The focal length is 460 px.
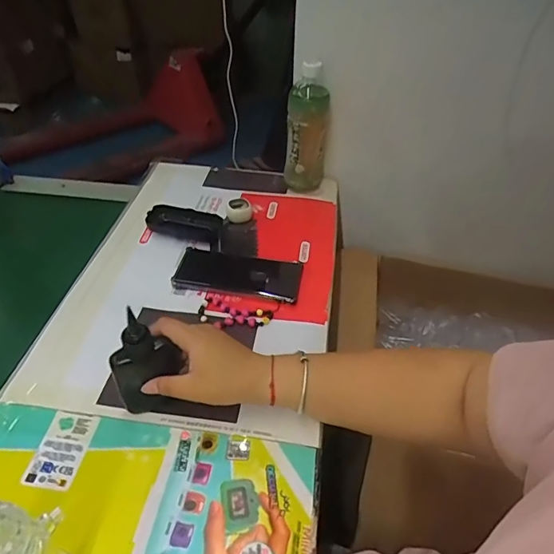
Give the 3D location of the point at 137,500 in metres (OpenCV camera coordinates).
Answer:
(-0.123, 0.196, 0.404)

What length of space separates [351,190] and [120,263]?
1.575 feet

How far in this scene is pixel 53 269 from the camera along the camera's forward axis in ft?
2.65

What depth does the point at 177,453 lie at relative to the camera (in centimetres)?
44.0

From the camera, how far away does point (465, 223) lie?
86.2 centimetres

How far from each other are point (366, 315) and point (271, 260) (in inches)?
7.89

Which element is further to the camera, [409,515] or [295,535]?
[409,515]

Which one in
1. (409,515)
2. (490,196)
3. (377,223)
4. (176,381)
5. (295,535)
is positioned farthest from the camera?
(377,223)

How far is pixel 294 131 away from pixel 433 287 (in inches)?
15.72

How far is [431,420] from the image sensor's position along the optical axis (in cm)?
41.7

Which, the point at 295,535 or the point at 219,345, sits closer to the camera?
the point at 295,535

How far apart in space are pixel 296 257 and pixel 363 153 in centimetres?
25.0

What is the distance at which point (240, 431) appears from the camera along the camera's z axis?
45.6 centimetres

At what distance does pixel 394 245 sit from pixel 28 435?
0.79m

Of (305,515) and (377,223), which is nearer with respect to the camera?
(305,515)

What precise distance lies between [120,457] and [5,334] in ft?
1.56

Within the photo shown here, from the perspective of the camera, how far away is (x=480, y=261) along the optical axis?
96.8 centimetres

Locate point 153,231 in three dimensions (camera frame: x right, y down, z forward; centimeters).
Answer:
(-18.2, -6.8, 67.5)

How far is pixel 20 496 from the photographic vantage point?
404 millimetres

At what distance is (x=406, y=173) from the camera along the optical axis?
2.523ft

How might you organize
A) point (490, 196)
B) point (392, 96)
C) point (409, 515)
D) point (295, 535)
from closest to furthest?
point (295, 535), point (392, 96), point (409, 515), point (490, 196)

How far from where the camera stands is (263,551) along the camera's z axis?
377 millimetres

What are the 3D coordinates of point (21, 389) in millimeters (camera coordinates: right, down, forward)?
(-270, 119, 484)
